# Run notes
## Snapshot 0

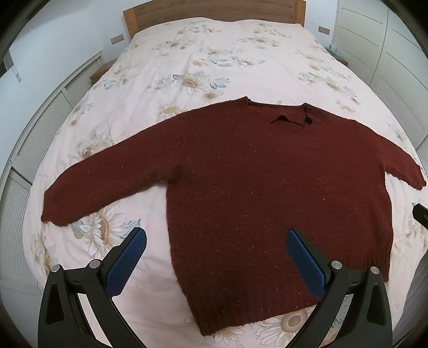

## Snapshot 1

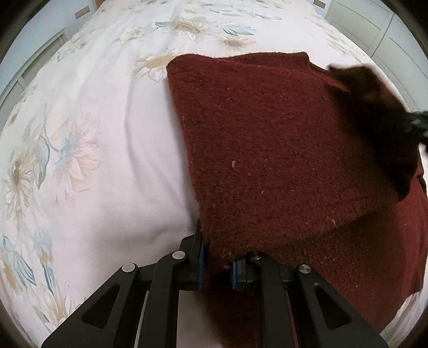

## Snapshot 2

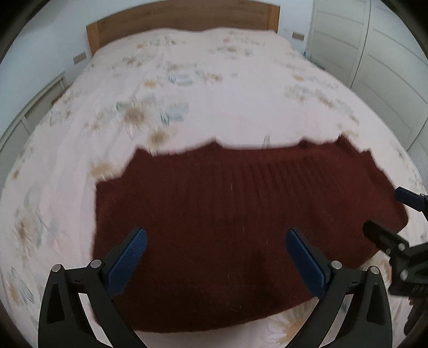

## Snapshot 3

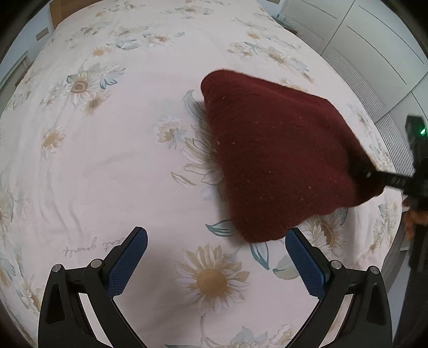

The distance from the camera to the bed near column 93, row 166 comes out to 19.9cm.
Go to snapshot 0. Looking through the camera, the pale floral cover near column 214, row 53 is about 62.2cm away.
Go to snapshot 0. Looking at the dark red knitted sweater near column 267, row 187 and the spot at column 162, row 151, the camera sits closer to the dark red knitted sweater near column 267, row 187.
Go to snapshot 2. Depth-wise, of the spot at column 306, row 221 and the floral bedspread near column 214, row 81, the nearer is the spot at column 306, row 221.
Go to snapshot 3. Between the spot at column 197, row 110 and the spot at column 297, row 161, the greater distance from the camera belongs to the spot at column 197, row 110.
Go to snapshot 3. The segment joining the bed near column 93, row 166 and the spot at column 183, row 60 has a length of 30.0cm.
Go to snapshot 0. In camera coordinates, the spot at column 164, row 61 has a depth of 62.9cm.
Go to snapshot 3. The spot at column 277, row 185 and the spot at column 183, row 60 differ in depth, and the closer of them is the spot at column 277, row 185.
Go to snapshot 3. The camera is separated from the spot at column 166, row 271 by 17.6cm.
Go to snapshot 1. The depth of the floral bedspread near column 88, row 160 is 11.0cm.
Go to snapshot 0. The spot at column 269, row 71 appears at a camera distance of 49.8cm.
